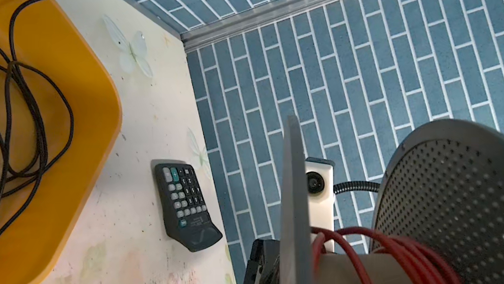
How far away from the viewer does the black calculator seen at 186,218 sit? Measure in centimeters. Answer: 54.2 centimeters
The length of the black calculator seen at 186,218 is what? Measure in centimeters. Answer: 14.6 centimeters
